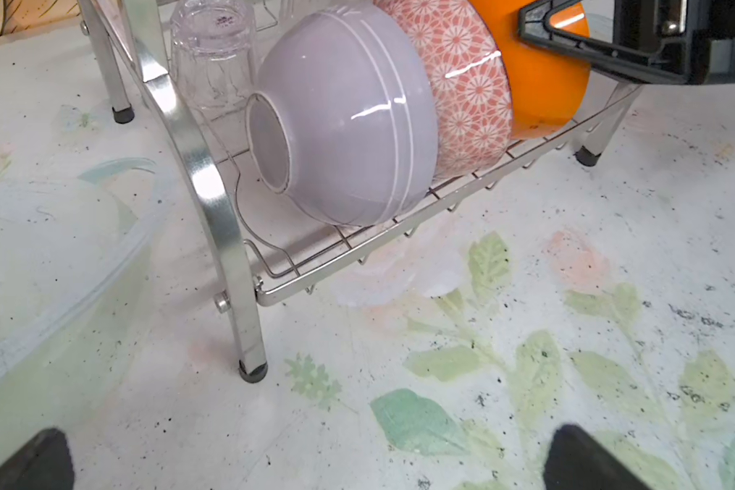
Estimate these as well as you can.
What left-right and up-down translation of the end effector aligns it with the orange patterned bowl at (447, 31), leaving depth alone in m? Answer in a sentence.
Depth aside, aligning with the orange patterned bowl at (447, 31) needs a move of 0.071 m to the right and 0.040 m up.
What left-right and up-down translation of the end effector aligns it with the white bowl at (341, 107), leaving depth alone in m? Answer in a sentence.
Depth aside, aligning with the white bowl at (341, 107) needs a move of 0.016 m to the right and 0.016 m up.
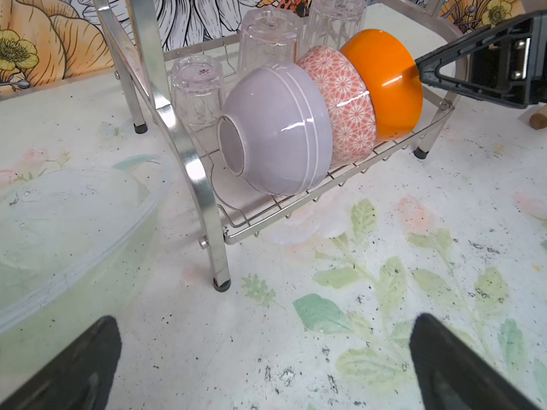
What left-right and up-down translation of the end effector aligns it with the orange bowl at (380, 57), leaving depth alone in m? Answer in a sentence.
Depth aside, aligning with the orange bowl at (380, 57) needs a move of 0.110 m to the right and 0.044 m up.
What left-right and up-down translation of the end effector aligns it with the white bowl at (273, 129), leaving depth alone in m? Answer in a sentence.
Depth aside, aligning with the white bowl at (273, 129) needs a move of 0.007 m to the right and 0.007 m up.
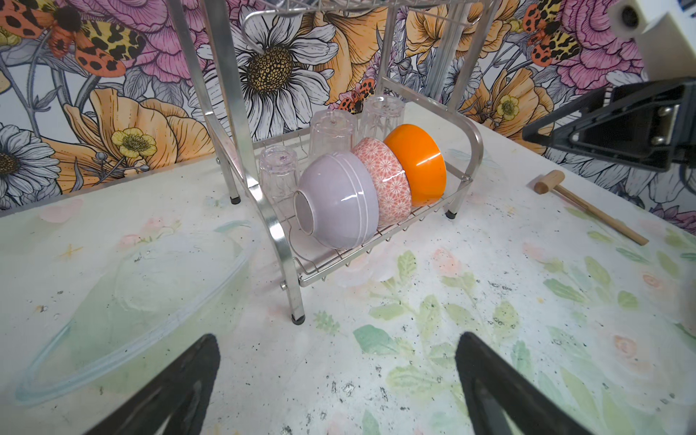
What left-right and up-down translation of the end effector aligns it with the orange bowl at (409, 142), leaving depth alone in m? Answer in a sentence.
Depth aside, aligning with the orange bowl at (409, 142) needs a move of 0.094 m to the right and 0.019 m up.
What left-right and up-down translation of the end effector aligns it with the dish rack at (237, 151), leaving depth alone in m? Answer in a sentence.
Depth aside, aligning with the dish rack needs a move of 0.082 m to the left and 0.036 m up.
